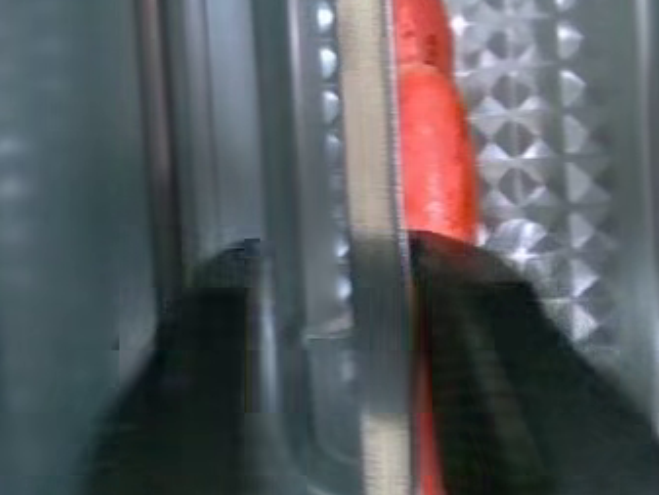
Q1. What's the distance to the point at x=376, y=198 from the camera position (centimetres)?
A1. 8.7 cm

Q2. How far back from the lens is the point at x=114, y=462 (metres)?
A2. 0.065 m

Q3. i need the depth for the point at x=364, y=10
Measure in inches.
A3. 3.3 in

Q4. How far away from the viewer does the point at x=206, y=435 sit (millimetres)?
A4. 66 mm

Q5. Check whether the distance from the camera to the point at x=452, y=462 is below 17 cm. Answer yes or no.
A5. yes

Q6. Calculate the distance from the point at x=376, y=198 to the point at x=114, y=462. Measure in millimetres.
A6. 40 mm

